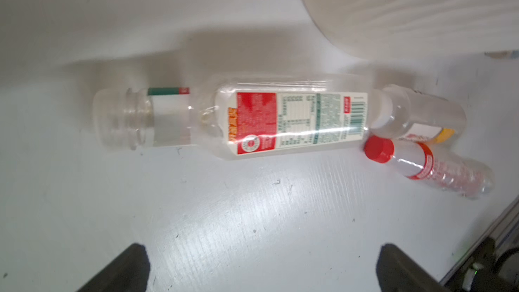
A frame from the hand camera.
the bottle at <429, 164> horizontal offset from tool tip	0.209 metres to the right
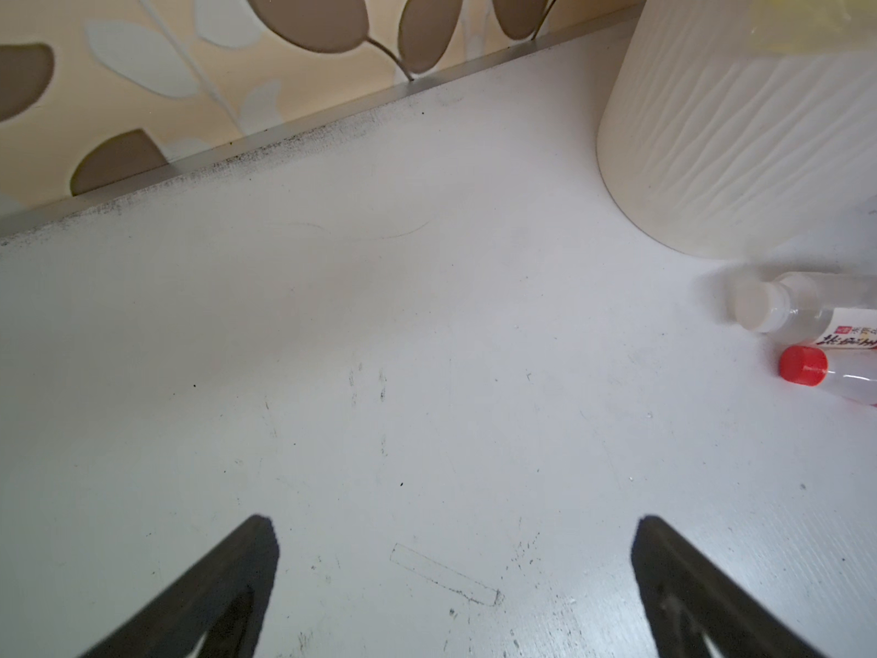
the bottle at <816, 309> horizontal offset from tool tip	0.286 metres to the right
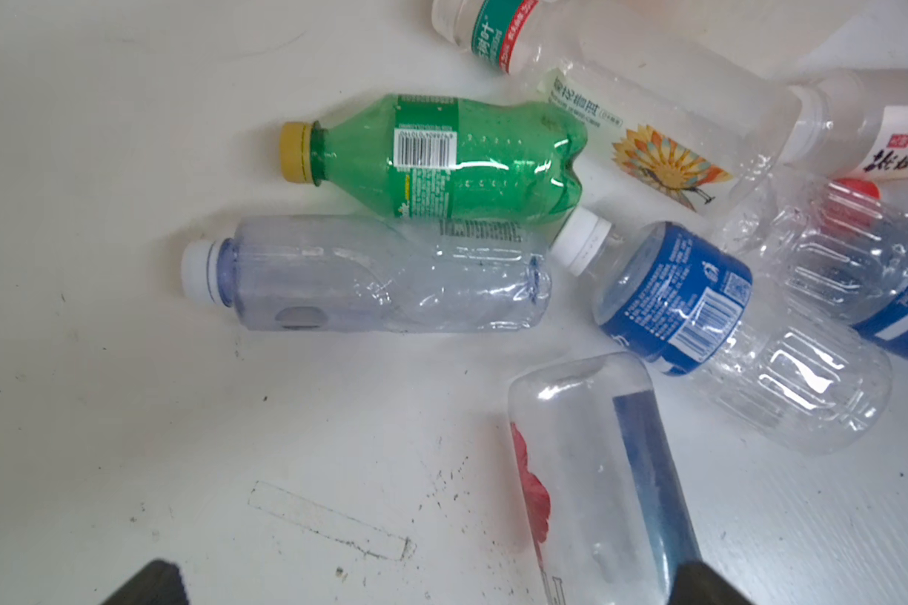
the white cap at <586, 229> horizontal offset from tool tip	0.083 metres to the right
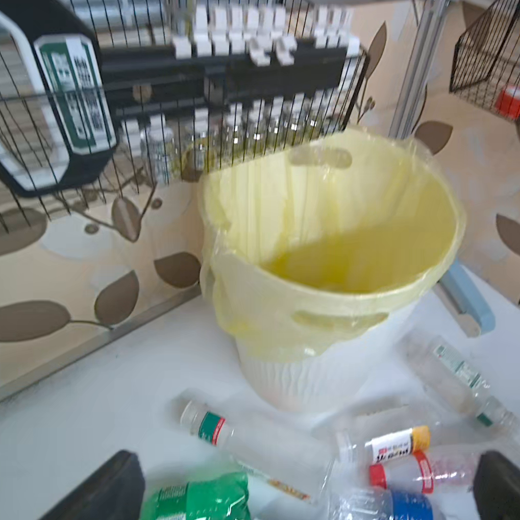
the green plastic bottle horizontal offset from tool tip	0.128 metres to the left
